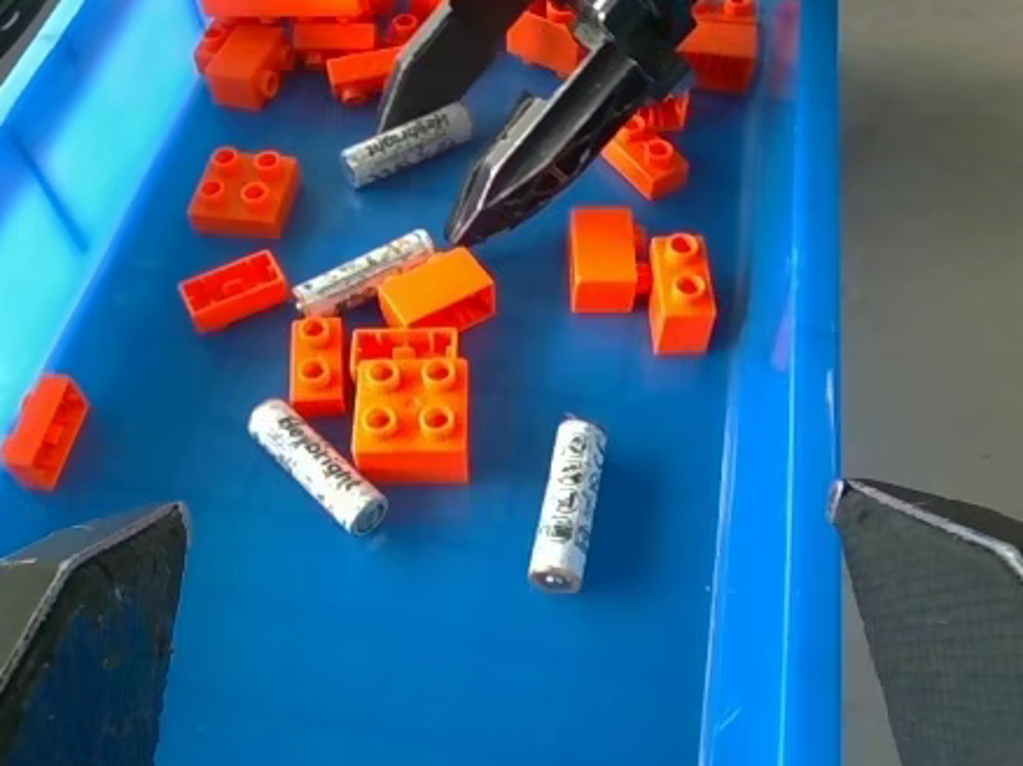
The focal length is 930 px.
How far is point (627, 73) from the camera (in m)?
0.243
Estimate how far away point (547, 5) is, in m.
0.312
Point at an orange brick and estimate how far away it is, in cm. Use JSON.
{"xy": [447, 293], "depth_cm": 26.7}
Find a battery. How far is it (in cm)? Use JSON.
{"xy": [276, 423], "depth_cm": 25.2}
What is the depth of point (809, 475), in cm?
18.6
